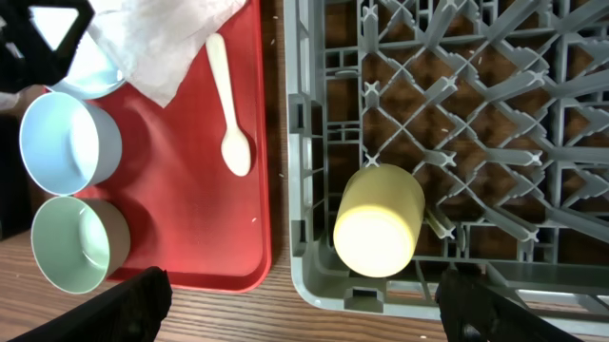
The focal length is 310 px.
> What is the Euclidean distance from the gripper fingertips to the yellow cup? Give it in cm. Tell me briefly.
From the end effector fingertips to the yellow cup it is 12.8 centimeters.
